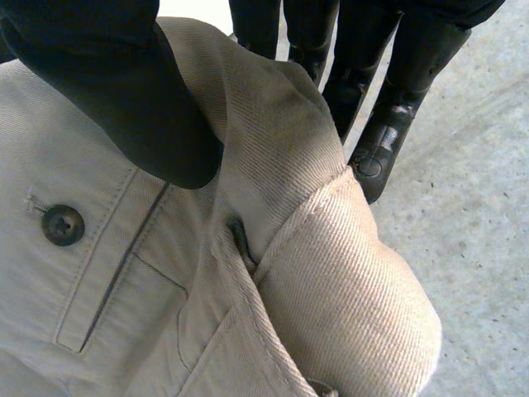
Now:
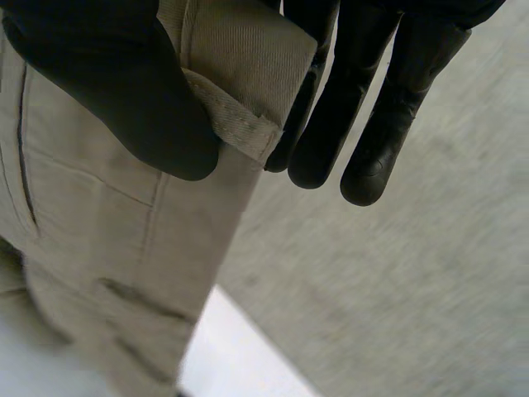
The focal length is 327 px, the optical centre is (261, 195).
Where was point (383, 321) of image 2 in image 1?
out of view
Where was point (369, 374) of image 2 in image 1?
out of view
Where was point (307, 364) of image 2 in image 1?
out of view
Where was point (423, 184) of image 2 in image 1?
out of view
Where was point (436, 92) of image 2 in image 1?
out of view
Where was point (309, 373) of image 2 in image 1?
out of view
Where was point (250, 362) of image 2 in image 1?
out of view
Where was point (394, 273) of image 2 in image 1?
[493, 375]
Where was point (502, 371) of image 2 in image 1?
out of view
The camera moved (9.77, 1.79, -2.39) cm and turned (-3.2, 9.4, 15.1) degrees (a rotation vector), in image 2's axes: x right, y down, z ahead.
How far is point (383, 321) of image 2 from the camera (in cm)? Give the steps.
Same point in image 1: out of view, so can't triangulate
Estimated depth: about 67.8 cm
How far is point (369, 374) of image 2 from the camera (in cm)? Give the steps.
Same point in image 1: out of view, so can't triangulate
Estimated depth: about 68.5 cm
